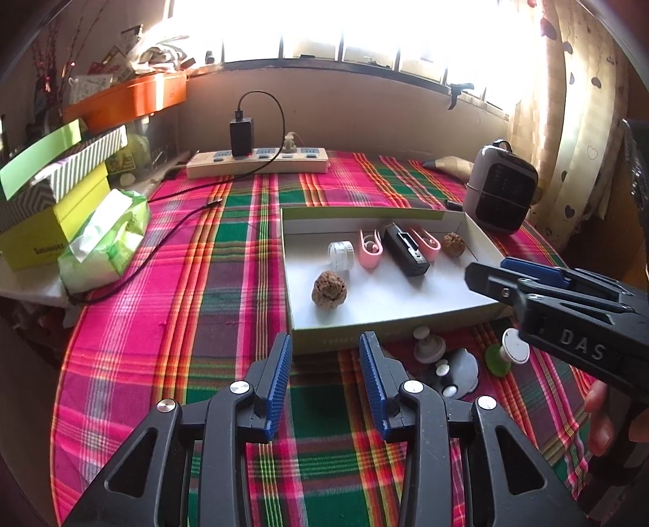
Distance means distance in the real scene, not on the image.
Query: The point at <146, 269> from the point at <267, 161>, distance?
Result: 0.264 m
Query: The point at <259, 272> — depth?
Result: 0.232 m
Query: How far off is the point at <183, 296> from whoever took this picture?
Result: 0.203 m
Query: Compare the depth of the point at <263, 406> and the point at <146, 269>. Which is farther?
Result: The point at <146, 269>
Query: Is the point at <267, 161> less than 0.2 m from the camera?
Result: No
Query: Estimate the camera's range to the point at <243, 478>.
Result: 0.045 m
